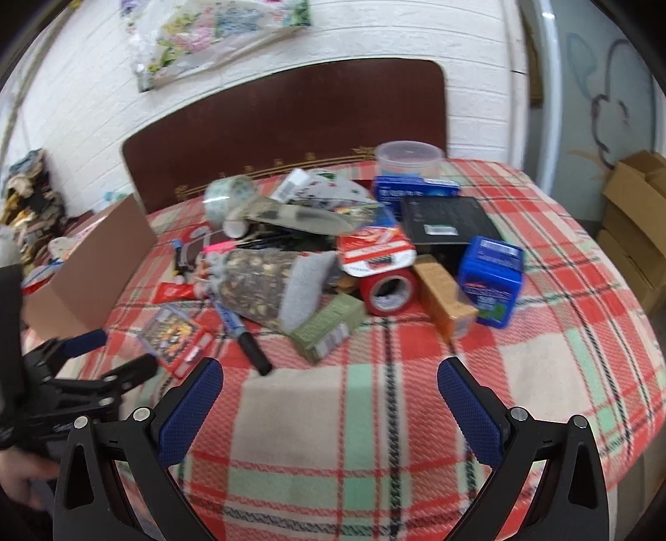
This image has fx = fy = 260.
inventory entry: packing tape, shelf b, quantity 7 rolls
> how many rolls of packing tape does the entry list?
7 rolls
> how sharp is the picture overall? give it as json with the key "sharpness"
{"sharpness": "somewhat soft and blurry"}
> How far are the green box @ (x=329, y=329) and the red tape roll @ (x=389, y=294) from each other? No need to be exact.
66 mm
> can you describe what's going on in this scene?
a pile of small household items, including boxes, tape and packets, sits on a table with a plaid cloth. two black gripper fingers with blue pads reach in from the bottom, and another gripper is visible at the left. behind the table there's a white brick wall and a dark brown panel, with cardboard boxes off to the side.
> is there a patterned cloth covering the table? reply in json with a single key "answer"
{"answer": "yes"}
